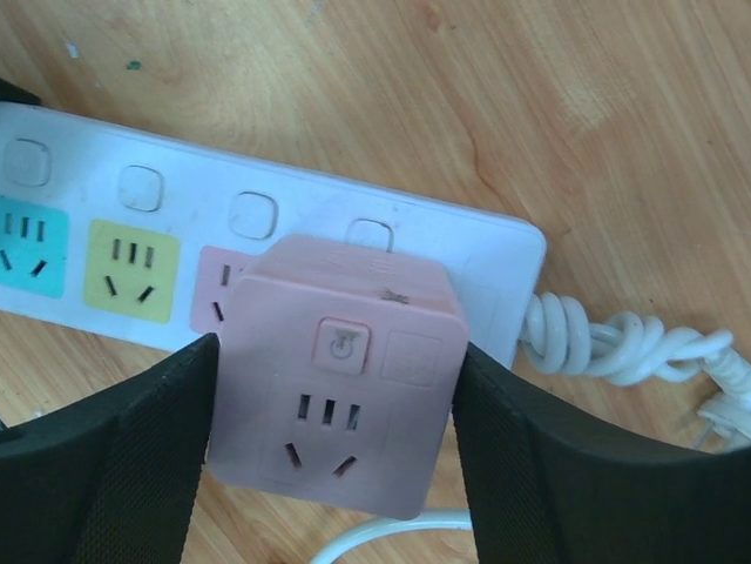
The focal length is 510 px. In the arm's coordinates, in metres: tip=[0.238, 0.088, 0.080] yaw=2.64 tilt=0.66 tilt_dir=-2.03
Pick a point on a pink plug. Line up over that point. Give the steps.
Pink plug: pixel (345, 329)
Where the gripper would land: (333, 345)
Error right in the picture ≈ 0.005 m
Error up in the picture ≈ 0.014 m
Picture right, in the arm's axes = (cos(yaw), sin(yaw)) = (cos(2.64), sin(2.64)) = (-0.877, 0.481)
Picture up, in the arm's axes = (-sin(yaw), cos(yaw)) = (-0.481, -0.877)
Move = error right × picture right + error up × picture up = 0.005 × (-0.877, 0.481) + 0.014 × (-0.481, -0.877) = (-0.011, -0.010) m
Target = tip + move = (0.238, 0.088) + (-0.011, -0.010) = (0.227, 0.078) m
Length of the move = √((-0.011)² + (-0.010)²) = 0.015 m
Lined up before moving (within 0.02 m)? 0.015 < 0.02, so yes
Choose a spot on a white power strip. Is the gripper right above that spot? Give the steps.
White power strip: pixel (17, 188)
Where the gripper would land: (333, 345)
Error right in the picture ≈ -0.117 m
Error up in the picture ≈ 0.044 m
Picture right, in the arm's axes = (cos(yaw), sin(yaw)) = (cos(2.64), sin(2.64)) = (-0.877, 0.481)
Picture up, in the arm's axes = (-sin(yaw), cos(yaw)) = (-0.481, -0.877)
Move = error right × picture right + error up × picture up = -0.117 × (-0.877, 0.481) + 0.044 × (-0.481, -0.877) = (0.081, -0.095) m
Target = tip + move = (0.238, 0.088) + (0.081, -0.095) = (0.319, -0.007) m
Length of the move = √(0.081² + (-0.095)²) = 0.125 m
Lined up (within 0.02 m)? 0.125 ≥ 0.02, so no
